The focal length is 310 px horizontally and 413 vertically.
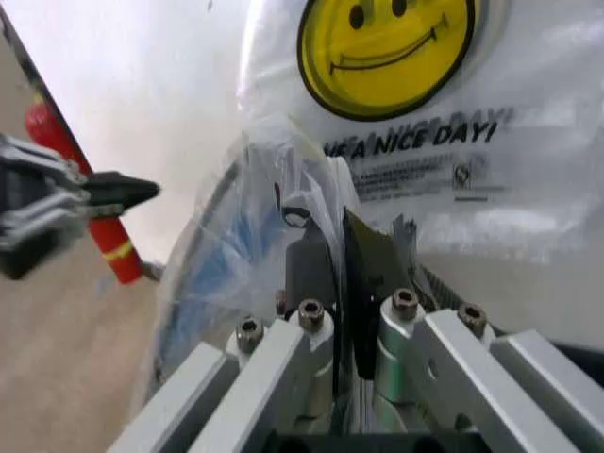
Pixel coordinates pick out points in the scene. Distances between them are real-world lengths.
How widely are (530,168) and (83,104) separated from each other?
782 mm

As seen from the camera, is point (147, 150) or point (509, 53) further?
point (147, 150)

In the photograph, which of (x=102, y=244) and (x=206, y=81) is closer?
(x=206, y=81)

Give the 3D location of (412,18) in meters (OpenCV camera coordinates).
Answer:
(0.104, -0.144, 0.275)

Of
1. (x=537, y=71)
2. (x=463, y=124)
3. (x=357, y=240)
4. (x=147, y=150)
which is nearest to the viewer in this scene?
(x=357, y=240)

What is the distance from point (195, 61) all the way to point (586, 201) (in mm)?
483

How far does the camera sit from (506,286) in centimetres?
38.8

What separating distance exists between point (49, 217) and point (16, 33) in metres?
0.65

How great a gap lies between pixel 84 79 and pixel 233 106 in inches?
14.45

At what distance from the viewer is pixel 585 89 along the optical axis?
0.24 meters

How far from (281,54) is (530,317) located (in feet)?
1.30

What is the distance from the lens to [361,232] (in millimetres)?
118

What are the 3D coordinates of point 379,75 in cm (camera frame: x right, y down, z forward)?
(8.0, -11.4, 29.8)

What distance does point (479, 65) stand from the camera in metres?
0.27

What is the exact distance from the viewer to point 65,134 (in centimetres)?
75.4

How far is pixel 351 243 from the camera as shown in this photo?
11.7cm

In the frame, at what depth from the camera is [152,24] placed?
463 millimetres

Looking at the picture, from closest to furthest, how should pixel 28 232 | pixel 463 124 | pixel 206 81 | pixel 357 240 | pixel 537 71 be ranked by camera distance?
pixel 357 240
pixel 28 232
pixel 537 71
pixel 463 124
pixel 206 81

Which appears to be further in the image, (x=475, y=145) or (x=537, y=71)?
(x=475, y=145)

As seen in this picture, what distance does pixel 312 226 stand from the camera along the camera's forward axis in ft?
0.42

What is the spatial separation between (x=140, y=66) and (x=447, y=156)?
49.4 centimetres

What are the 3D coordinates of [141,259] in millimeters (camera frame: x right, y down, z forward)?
(-456, 61, 890)

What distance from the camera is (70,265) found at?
115.8 centimetres
